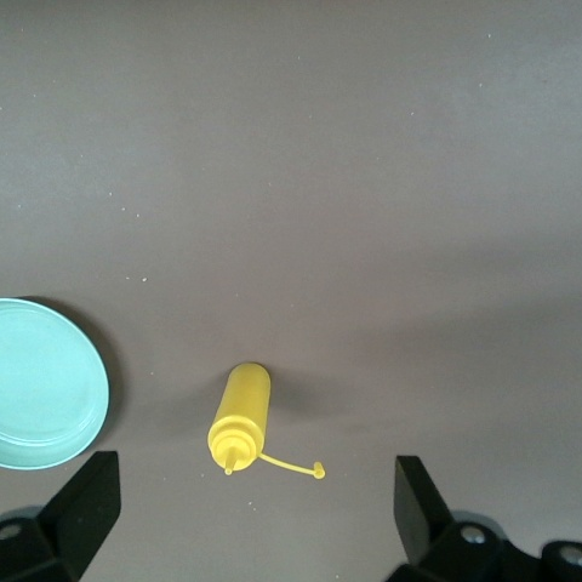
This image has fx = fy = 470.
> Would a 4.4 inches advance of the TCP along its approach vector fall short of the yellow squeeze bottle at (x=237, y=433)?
Yes
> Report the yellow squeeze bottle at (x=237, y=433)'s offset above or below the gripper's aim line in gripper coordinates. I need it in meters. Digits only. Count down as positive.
0.080
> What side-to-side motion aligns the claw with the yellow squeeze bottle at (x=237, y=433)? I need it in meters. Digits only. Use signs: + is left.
0.033
